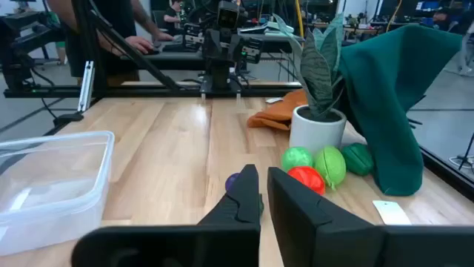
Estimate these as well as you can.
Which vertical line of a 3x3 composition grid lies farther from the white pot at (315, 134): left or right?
left

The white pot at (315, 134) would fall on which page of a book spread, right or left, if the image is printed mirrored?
left

